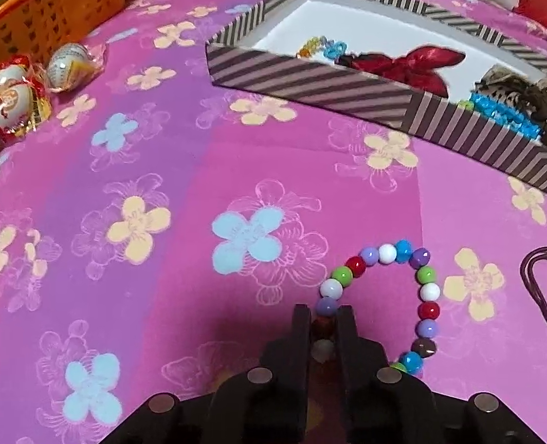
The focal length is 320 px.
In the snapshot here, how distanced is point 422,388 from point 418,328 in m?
0.066

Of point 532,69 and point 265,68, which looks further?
point 532,69

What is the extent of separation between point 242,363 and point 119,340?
6.0cm

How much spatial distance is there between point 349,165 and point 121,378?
0.167 metres

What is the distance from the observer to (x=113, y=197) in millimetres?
174

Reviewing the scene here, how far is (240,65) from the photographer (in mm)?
202

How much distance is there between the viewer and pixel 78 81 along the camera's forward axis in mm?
236

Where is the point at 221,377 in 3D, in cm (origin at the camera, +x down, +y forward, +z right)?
(6.5, 12.1, -2.4)

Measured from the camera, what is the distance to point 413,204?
0.166 m

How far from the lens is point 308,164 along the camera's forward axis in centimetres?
18.2

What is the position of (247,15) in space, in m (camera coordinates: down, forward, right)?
(-0.175, 0.228, -0.029)

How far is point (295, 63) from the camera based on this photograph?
0.184 metres

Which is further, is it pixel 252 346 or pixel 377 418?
pixel 252 346

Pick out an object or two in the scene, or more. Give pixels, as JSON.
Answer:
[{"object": "bead bracelet", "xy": [419, 287]}]

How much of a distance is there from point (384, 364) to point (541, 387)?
117 mm

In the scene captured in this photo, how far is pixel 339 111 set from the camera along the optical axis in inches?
8.10

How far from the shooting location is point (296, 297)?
140mm

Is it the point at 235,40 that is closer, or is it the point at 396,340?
the point at 396,340
